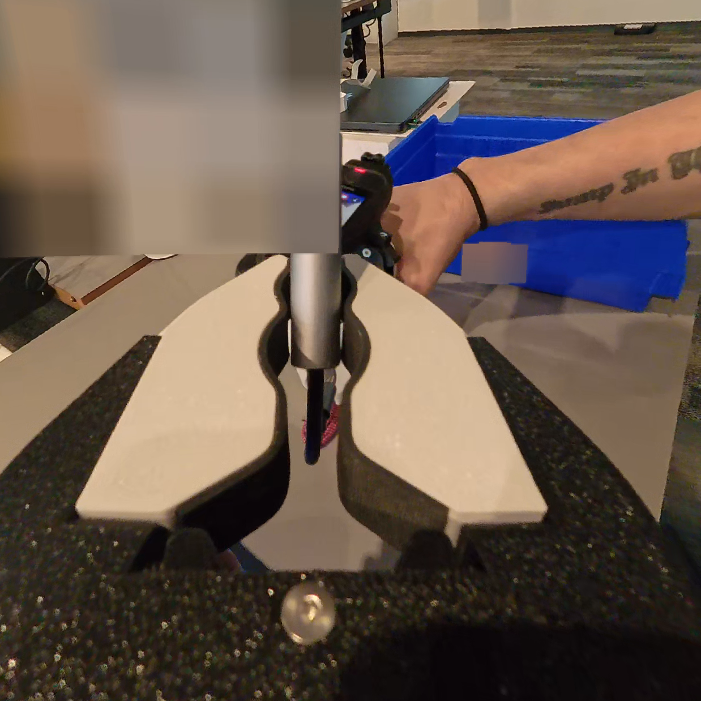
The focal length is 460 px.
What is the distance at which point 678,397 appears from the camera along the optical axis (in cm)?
37.3

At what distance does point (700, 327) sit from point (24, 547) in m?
1.80

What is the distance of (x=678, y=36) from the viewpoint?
382.3 centimetres

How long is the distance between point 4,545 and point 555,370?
0.41 metres

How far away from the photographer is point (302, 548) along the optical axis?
31.7 centimetres

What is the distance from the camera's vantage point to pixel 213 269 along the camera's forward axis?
0.56 metres

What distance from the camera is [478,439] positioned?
7.7 centimetres

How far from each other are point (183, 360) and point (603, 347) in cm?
41.2

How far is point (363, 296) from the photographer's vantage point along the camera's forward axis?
106mm

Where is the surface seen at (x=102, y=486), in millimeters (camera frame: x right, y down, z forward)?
(-36, 19, 66)

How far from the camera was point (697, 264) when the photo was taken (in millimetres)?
478

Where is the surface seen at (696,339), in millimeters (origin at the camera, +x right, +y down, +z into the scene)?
(1018, -52, 1449)

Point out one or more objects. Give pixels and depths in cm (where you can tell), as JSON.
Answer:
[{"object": "red braided usb cable", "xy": [328, 428]}, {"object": "slim grey metal hub", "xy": [315, 310], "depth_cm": 10.4}, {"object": "blue bin", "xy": [596, 257], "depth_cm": 41.1}]

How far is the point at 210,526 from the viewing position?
0.224ft

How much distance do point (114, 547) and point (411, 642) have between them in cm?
3.8
